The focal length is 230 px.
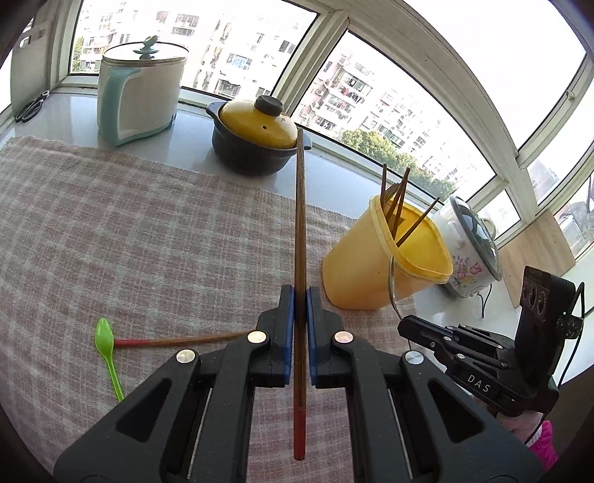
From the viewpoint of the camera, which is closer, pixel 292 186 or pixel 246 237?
pixel 246 237

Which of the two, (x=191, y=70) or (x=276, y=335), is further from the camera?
(x=191, y=70)

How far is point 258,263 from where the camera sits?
0.295 metres

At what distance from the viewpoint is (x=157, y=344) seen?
0.178 m

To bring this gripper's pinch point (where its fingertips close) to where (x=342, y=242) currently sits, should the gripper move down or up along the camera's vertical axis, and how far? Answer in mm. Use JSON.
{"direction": "up", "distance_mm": 24}

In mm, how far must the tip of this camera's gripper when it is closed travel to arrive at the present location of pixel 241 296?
148

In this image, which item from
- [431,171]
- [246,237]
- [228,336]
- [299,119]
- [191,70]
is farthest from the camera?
[431,171]

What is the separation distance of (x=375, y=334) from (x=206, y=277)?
25.6 cm

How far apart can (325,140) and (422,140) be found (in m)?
0.312

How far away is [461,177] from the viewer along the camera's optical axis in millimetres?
706

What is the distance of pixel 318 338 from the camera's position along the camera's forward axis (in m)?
0.079

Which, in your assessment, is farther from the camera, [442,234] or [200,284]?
[442,234]

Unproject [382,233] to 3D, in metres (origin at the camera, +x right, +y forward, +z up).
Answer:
(0.087, 0.224, 0.001)

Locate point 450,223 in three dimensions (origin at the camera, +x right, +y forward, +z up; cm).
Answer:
(35.2, 44.4, 2.5)

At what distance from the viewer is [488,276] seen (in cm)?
39.4

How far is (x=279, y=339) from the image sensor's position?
0.077 meters

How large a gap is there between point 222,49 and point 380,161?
548 millimetres

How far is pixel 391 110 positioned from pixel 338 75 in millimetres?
176

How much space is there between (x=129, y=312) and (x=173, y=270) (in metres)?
0.074

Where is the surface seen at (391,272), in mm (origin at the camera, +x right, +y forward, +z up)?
(93, 214, -38)

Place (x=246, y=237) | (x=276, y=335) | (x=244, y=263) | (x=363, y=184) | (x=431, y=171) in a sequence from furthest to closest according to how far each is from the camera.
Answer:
(x=431, y=171)
(x=363, y=184)
(x=246, y=237)
(x=244, y=263)
(x=276, y=335)

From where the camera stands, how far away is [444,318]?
43.0 centimetres

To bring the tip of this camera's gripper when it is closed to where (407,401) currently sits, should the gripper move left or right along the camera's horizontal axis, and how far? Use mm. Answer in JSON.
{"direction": "right", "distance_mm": 34}

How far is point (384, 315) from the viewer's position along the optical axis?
0.346m

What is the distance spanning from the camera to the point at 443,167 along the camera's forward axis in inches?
26.46

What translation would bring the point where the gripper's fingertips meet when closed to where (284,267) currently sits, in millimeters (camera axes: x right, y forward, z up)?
(-18, 181, -10)

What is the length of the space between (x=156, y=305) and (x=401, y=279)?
0.858ft
